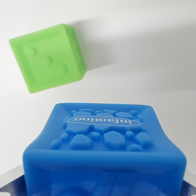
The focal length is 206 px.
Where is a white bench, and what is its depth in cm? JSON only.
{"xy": [184, 53], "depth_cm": 24.8}
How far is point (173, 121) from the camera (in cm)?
27.3
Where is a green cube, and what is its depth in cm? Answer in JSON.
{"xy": [48, 58], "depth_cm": 20.0}
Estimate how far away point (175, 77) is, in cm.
25.6
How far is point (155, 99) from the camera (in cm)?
26.5
